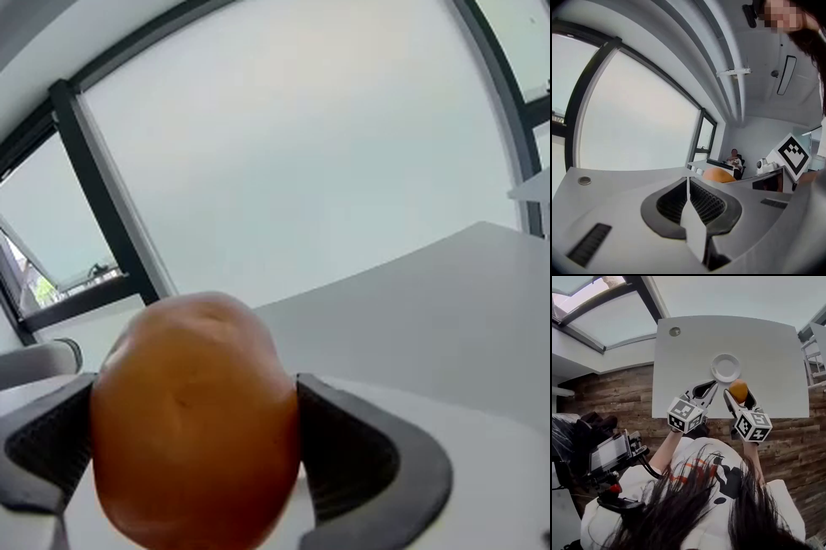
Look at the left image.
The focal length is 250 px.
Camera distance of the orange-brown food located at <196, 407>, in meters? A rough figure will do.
~0.08 m
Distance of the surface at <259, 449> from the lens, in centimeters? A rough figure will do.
~8 cm
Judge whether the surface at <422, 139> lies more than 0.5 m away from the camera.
yes
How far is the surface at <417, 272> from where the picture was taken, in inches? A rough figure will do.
~20 in
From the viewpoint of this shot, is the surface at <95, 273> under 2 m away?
yes
